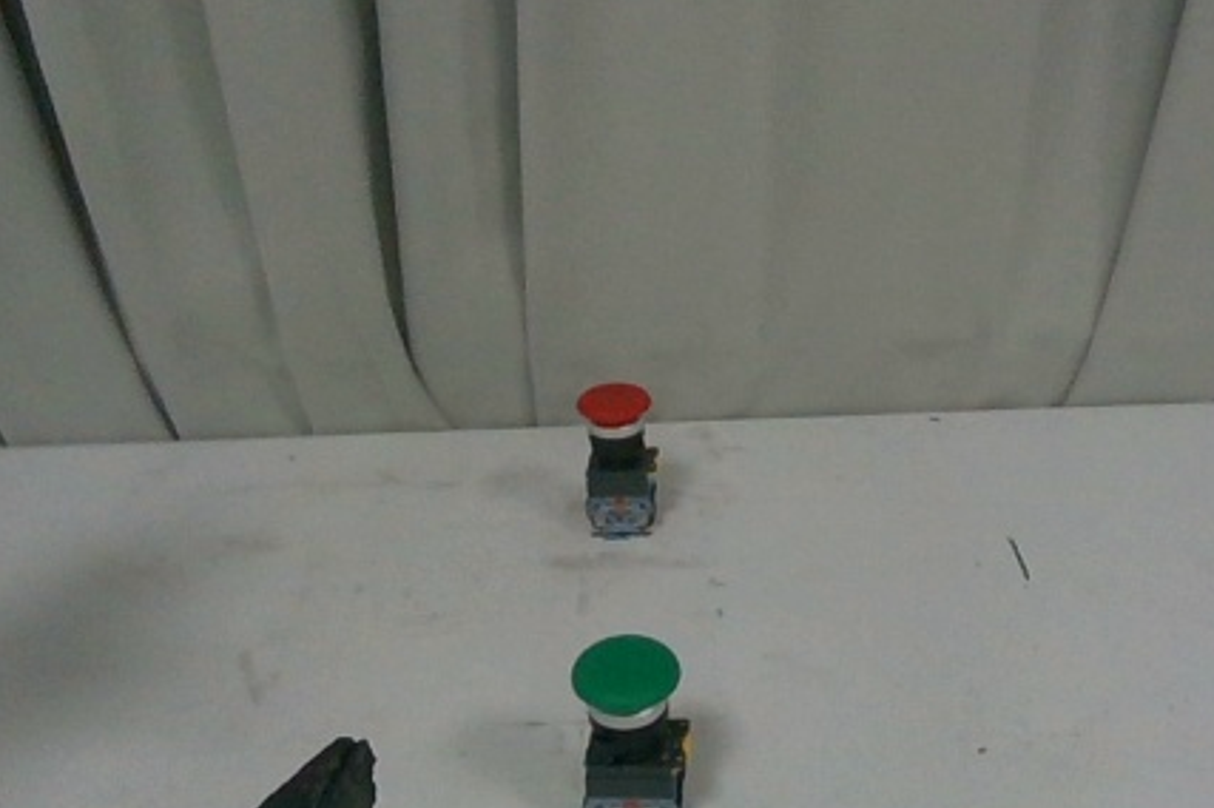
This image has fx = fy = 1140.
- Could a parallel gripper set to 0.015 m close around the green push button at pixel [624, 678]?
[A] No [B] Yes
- [A] No
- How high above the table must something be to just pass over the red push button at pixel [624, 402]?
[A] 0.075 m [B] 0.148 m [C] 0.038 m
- [A] 0.075 m
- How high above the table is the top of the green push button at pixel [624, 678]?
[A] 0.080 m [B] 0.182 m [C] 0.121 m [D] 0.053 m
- [A] 0.080 m
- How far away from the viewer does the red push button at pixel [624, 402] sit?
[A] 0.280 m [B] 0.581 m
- [B] 0.581 m
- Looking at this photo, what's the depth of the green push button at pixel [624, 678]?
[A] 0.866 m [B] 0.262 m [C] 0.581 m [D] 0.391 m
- [D] 0.391 m
